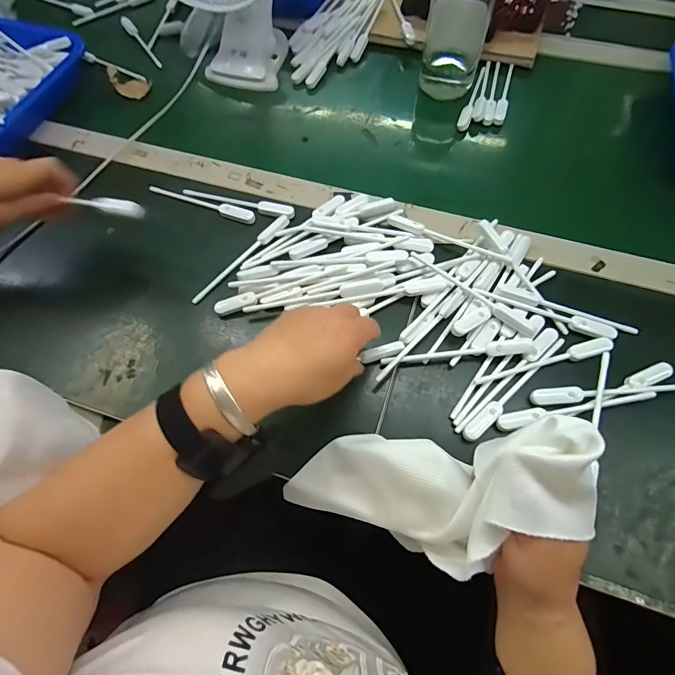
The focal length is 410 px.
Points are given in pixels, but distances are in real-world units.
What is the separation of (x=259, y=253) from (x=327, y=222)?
83 mm

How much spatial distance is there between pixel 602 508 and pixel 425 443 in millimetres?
169

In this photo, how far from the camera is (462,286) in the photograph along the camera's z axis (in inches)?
16.54

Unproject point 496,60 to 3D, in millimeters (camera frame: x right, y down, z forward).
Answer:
(238, -415, 606)

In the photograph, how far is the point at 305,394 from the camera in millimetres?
297

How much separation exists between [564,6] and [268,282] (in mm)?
631

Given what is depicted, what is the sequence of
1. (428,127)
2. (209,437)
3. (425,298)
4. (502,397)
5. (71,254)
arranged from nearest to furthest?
1. (209,437)
2. (502,397)
3. (425,298)
4. (71,254)
5. (428,127)

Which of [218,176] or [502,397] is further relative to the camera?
[218,176]

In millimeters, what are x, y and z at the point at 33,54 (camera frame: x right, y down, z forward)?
(-422, -392, 561)

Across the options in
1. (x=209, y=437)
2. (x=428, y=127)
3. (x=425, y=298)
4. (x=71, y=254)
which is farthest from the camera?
(x=428, y=127)

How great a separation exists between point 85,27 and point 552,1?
0.745 metres

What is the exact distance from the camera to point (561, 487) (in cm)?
26.4

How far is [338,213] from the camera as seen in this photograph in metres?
0.471

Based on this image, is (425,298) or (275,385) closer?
(275,385)

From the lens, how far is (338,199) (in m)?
0.478

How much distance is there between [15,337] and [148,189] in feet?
0.724

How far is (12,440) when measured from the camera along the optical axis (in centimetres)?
30.4

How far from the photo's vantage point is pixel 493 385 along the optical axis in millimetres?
383

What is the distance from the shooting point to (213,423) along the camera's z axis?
0.274 meters

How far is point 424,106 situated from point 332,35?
0.594ft

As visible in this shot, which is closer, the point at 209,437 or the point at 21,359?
the point at 209,437

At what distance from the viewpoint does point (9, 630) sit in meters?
0.233

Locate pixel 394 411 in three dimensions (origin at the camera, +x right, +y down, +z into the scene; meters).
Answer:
(0.053, 0.069, 0.378)
